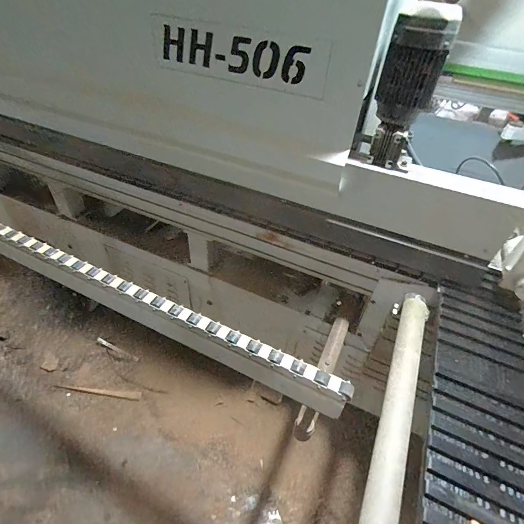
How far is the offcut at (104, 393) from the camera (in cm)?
151.0
